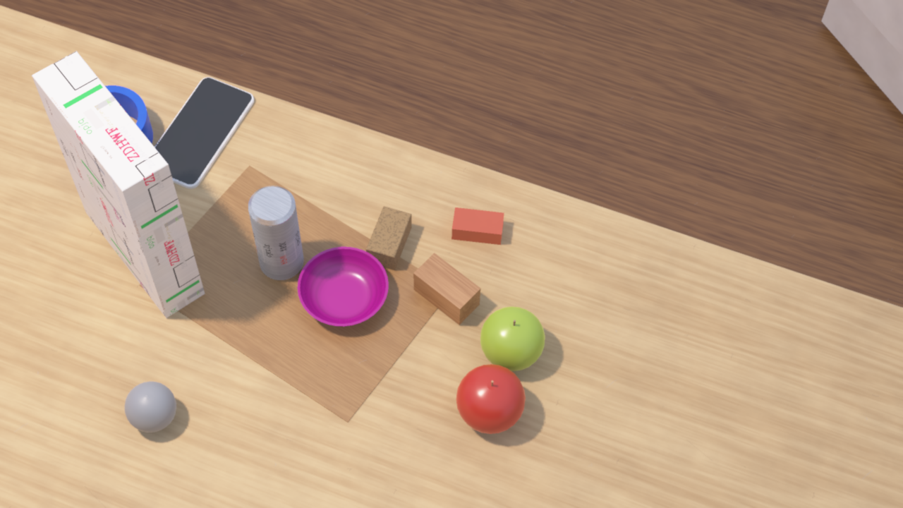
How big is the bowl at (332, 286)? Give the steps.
True size ~ 10.5 cm
Edge pixels: (298, 286), (387, 286)
Size in pixels = 387 - 298 = 89 px
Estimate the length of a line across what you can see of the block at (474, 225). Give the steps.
True size ~ 5.9 cm
Edge pixels: (453, 223), (501, 228)
Size in pixels = sqrt((501 - 453)**2 + (228 - 223)**2) = 48 px
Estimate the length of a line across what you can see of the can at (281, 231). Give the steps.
True size ~ 5.2 cm
Edge pixels: (254, 237), (299, 228)
Size in pixels = sqrt((299 - 254)**2 + (237 - 228)**2) = 46 px
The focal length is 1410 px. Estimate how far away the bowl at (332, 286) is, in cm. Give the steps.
Distance = focal length * true size / size in pixels = 1410 * 10.5 / 89 = 166.3 cm
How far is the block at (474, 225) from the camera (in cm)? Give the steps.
Distance = focal length * true size / size in pixels = 1410 * 5.9 / 48 = 173.3 cm
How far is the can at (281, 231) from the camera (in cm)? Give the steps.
Distance = focal length * true size / size in pixels = 1410 * 5.2 / 46 = 159.4 cm
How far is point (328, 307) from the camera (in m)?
1.67
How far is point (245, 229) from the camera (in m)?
1.73
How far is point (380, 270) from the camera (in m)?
1.67
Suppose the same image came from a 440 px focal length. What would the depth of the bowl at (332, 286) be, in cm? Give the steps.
Distance = focal length * true size / size in pixels = 440 * 10.5 / 89 = 51.9 cm
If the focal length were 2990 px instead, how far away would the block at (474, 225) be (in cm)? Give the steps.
Distance = focal length * true size / size in pixels = 2990 * 5.9 / 48 = 367.5 cm
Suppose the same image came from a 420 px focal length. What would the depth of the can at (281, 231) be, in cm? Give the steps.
Distance = focal length * true size / size in pixels = 420 * 5.2 / 46 = 47.5 cm
